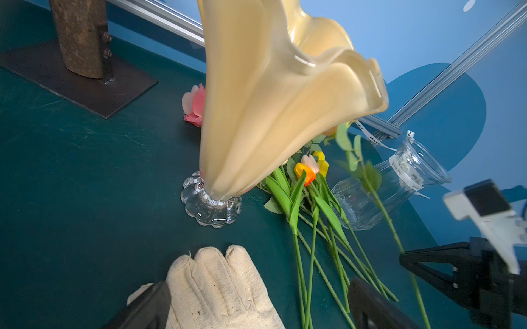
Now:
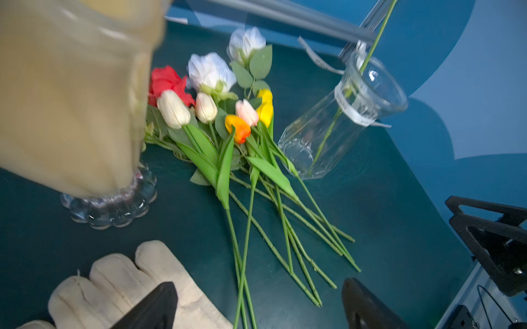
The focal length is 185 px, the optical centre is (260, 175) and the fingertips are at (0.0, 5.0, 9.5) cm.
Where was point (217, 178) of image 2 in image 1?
[291, 207]
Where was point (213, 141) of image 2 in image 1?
[286, 179]
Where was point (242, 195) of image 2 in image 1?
[302, 230]
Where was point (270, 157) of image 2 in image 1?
[328, 202]
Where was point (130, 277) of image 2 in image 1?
[223, 270]
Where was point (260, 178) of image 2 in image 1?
[319, 218]
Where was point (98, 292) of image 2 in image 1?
[200, 275]
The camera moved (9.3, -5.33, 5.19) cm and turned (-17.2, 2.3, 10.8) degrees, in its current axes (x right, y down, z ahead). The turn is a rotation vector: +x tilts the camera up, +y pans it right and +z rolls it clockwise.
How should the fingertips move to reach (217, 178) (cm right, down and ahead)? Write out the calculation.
In image 1: (291, 207)
Lens distortion: small
With the camera's turn undone = (291, 207) rotated by (17.2, -2.3, -10.8) degrees = (284, 146)
Parallax in x = 284 - 217 = 67 px
Pixels from centre = 284 - 260 = 24 px
Depth = (focal length * move right - pixels from centre * move ahead) / parallax = (185 * 9.3 - 24 * 5.19) / 67 = (1720.5 - 124.56) / 67 = 1595.94 / 67 = 23.8 cm
Right of the camera = (x - centre x) * depth / focal length = (217 - 260) * 23.8 / 185 = -5.5 cm
Down from the camera = (y - centre y) * depth / focal length = (178 - 175) * 23.8 / 185 = 0.4 cm
Offset = (right, down, depth) - fingertips = (-5.5, 0.4, 23.8) - (0.0, 5.0, 9.5) = (-5.5, -4.6, 14.3) cm
Would the fingertips close on that exact spot? no
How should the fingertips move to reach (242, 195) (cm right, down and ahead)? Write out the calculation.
In image 1: (302, 230)
Lens distortion: small
With the camera's turn undone = (302, 230) rotated by (17.2, -2.3, -10.8) degrees = (297, 165)
Parallax in x = 297 - 242 = 55 px
Pixels from centre = 297 - 260 = 37 px
Depth = (focal length * move right - pixels from centre * move ahead) / parallax = (185 * 9.3 - 37 * 5.19) / 55 = (1720.5 - 192.03) / 55 = 1528.47 / 55 = 27.8 cm
Right of the camera = (x - centre x) * depth / focal length = (242 - 260) * 27.8 / 185 = -2.7 cm
Down from the camera = (y - centre y) * depth / focal length = (195 - 175) * 27.8 / 185 = 3.0 cm
Offset = (right, down, depth) - fingertips = (-2.7, 3.0, 27.8) - (0.0, 5.0, 9.5) = (-2.7, -2.0, 18.3) cm
Would the fingertips close on that exact spot? no
